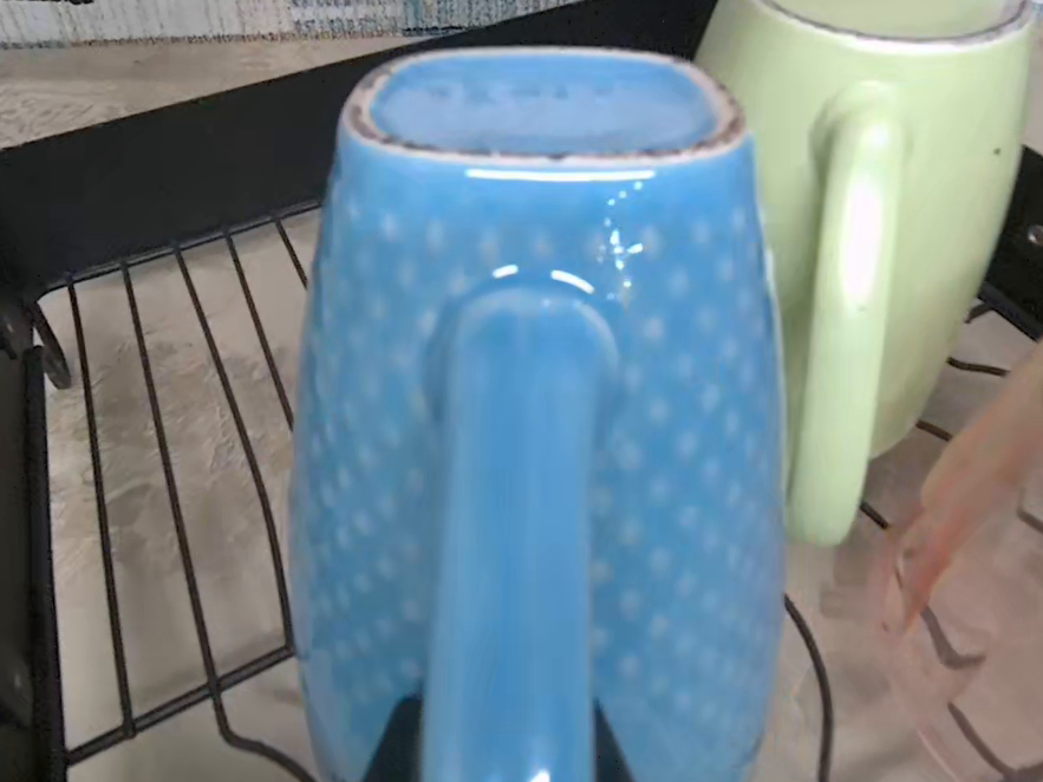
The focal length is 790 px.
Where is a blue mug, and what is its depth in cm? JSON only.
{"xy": [542, 354], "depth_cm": 8.0}
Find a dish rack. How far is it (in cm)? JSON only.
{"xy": [85, 212], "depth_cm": 25.7}
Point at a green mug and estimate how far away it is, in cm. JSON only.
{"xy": [873, 34], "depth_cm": 15.5}
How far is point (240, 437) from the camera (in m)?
0.234
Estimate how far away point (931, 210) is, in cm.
15.8
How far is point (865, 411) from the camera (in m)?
0.155
